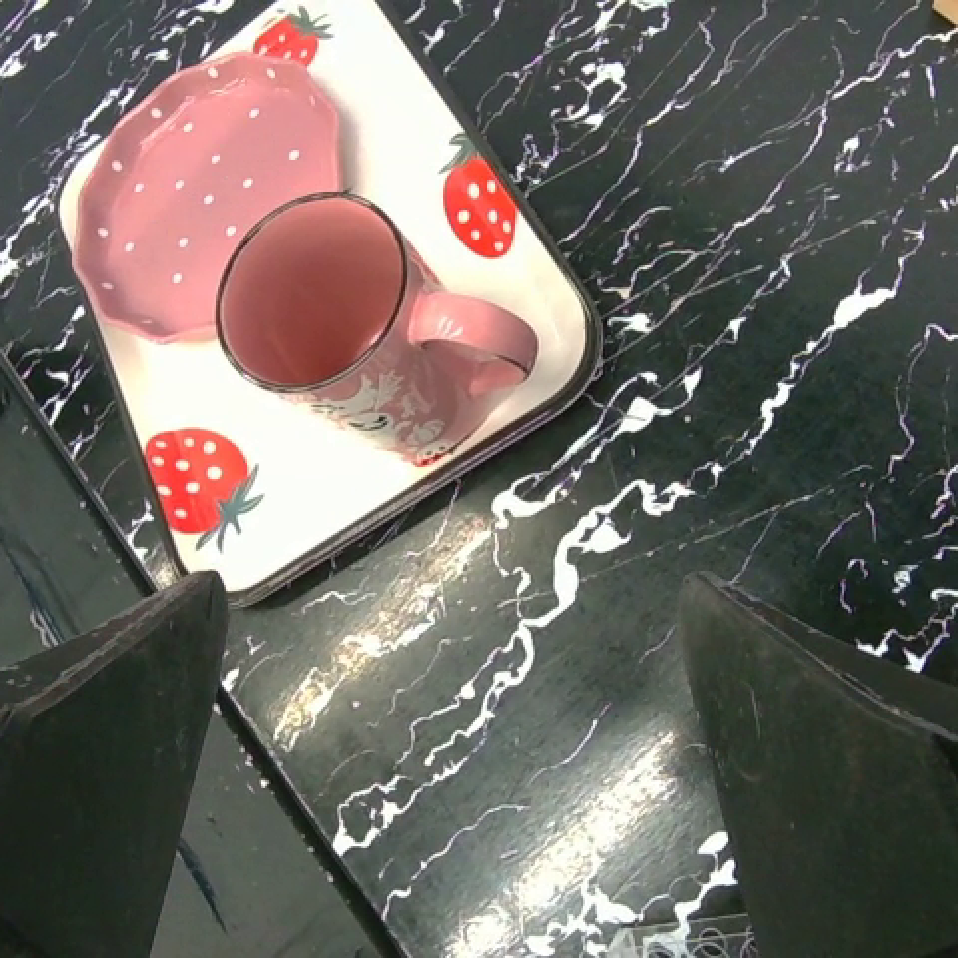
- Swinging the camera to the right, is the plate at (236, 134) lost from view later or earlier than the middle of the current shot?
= earlier
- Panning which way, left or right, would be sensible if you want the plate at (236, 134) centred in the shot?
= left
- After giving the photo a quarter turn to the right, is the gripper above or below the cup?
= below
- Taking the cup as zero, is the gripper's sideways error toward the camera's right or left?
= right
